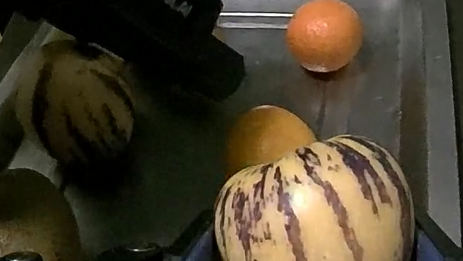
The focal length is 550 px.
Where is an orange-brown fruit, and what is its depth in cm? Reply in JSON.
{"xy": [268, 137], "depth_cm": 18.6}
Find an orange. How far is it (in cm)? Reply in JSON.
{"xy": [325, 34], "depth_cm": 23.6}
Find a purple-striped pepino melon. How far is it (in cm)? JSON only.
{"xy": [314, 237], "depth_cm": 11.4}
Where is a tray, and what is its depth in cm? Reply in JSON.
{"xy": [434, 42], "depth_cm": 24.2}
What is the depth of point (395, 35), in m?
0.269
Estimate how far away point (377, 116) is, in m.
0.233
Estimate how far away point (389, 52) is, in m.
0.261
